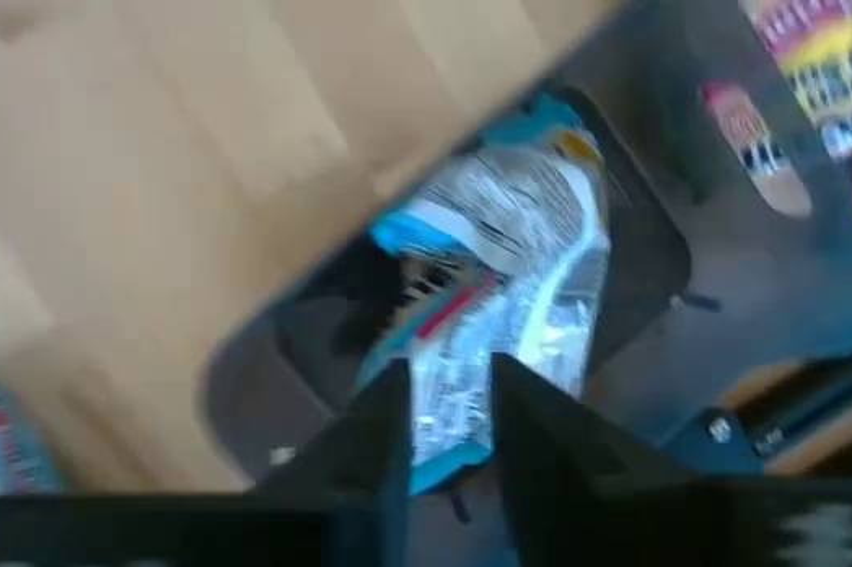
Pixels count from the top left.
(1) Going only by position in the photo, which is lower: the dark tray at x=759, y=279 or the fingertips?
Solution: The fingertips.
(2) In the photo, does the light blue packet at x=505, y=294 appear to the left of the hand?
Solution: No.
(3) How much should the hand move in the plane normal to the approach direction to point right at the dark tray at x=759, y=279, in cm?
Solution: Right 16.2 cm and down 2.6 cm.
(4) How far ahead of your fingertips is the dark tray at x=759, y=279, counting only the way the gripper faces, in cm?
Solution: 14.2 cm.
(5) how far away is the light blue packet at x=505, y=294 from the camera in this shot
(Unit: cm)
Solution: 15.7 cm.
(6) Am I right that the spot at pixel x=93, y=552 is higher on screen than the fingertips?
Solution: No.
